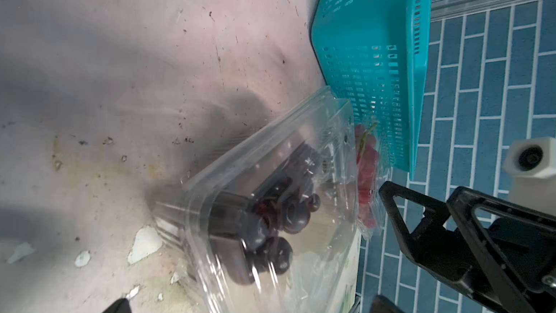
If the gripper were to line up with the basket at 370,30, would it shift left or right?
right
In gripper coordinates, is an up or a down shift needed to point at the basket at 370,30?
up
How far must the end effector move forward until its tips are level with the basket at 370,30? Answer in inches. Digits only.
7.9
